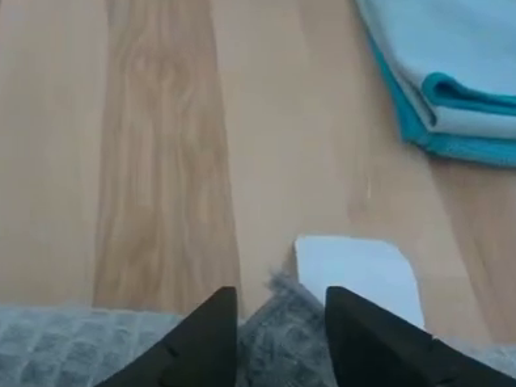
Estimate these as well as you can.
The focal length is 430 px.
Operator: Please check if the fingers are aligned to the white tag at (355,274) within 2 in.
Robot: yes
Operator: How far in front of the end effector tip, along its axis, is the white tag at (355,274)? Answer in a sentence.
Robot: Along where the gripper points, the separation between its tips and the white tag at (355,274) is 0.036 m.
